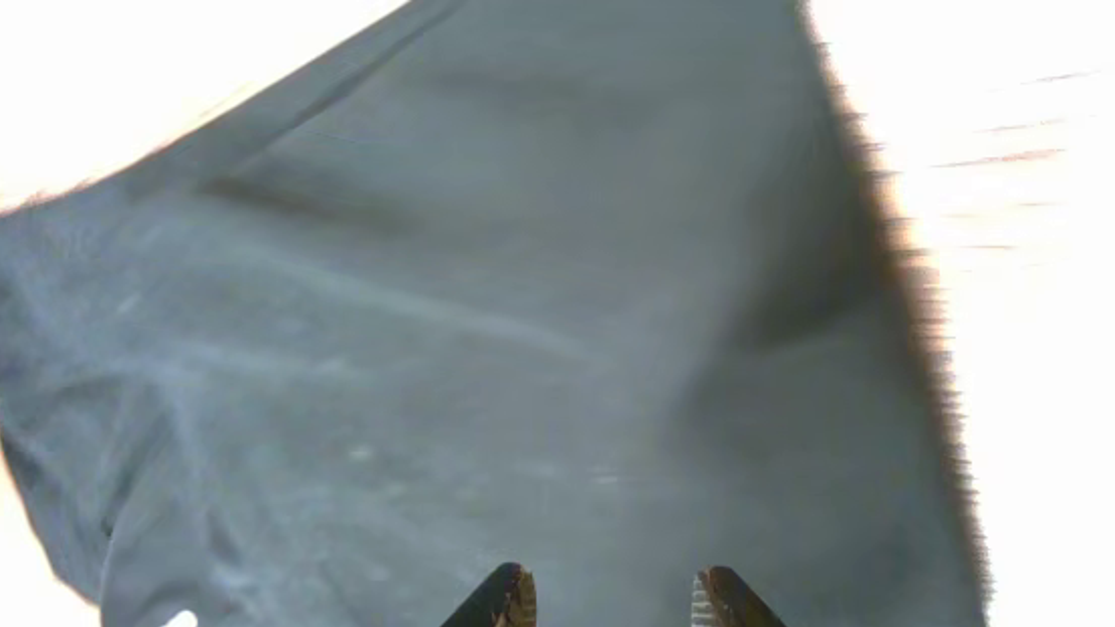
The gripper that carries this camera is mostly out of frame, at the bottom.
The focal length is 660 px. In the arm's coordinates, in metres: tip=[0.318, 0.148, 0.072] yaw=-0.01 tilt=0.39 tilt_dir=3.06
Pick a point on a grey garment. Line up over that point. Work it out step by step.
Grey garment: at (470, 321)
Where the gripper would land: (735, 382)
Error right in the picture ~ -0.079 m
Error up in the picture ~ 0.005 m
Picture right, in the arm's axes = (cos(yaw), sin(yaw)) = (cos(-0.01), sin(-0.01)) = (1.000, -0.010)
Picture up, in the arm's axes = (-sin(yaw), cos(yaw)) = (0.010, 1.000)
Move = error right * picture right + error up * picture up = -0.079 * (1.000, -0.010) + 0.005 * (0.010, 1.000) = (-0.079, 0.006) m
Target = tip + move = (0.318, 0.148) + (-0.079, 0.006) = (0.239, 0.154) m
Distance to move = sqrt((-0.079)**2 + 0.006**2) = 0.079 m
Already lined up (within 0.02 m)? 0.079 >= 0.02, so no
